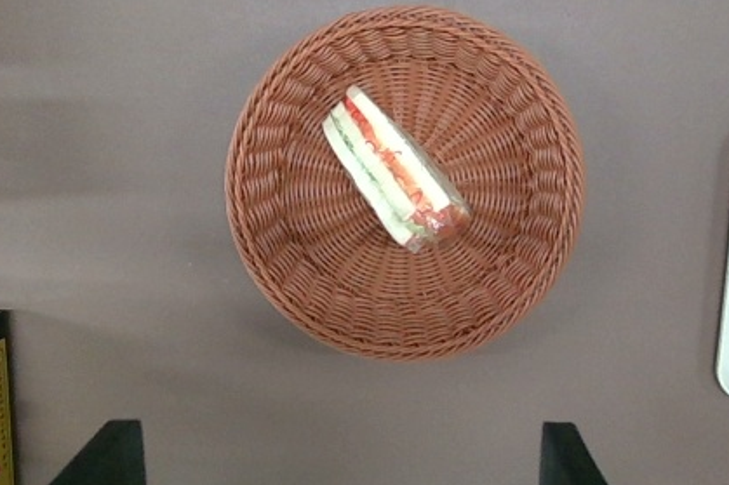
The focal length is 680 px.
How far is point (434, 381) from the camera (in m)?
0.64
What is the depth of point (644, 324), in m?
0.63
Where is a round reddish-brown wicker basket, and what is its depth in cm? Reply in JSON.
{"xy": [475, 101], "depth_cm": 58.0}
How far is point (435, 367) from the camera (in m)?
0.64
